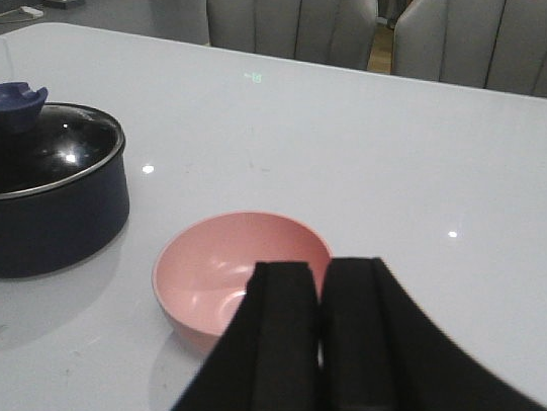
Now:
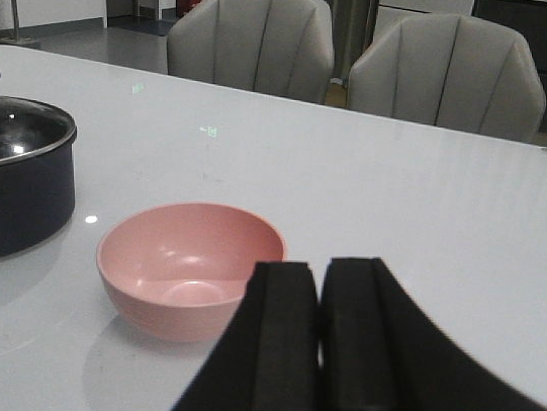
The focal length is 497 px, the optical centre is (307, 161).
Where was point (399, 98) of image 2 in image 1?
[449, 52]
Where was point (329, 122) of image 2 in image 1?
[373, 93]
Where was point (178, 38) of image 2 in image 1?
[217, 0]
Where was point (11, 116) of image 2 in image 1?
[63, 128]
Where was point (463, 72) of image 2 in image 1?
[518, 19]
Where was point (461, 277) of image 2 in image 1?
[513, 275]
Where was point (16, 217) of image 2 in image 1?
[76, 231]
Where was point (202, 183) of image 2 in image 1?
[249, 174]
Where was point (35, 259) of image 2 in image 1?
[97, 268]
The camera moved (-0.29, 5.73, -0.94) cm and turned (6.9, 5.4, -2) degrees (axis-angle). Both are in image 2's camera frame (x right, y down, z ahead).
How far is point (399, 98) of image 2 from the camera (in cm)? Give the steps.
Match in image 1: (449, 52)
Lens distortion: small
With the camera's turn undone = (449, 52) rotated by (-6.9, -5.4, 2) degrees = (400, 119)
Shift in y = 119 − 98 = 21 px
Pixels from centre = 119 − 161 = -42 px
Depth = (focal length × move down − pixels from centre × move ahead) ÷ shift = (497 × 5.73 − (-42) × (-0.94)) ÷ 21 = (2847.81 − 39.48) ÷ 21 = 2808.33 ÷ 21 = 133.7 cm
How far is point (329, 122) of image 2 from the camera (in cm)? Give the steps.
Match in image 1: (373, 93)
Lens distortion: small
With the camera's turn undone = (373, 93) rotated by (-6.9, -5.4, 2) degrees = (327, 155)
Shift in y = 155 − 122 = 33 px
Pixels from centre = 155 − 161 = -6 px
Depth = (focal length × move down − pixels from centre × move ahead) ÷ shift = (497 × 5.73 − (-6) × (-0.94)) ÷ 33 = (2847.81 − 5.64) ÷ 33 = 2842.17 ÷ 33 = 86.1 cm
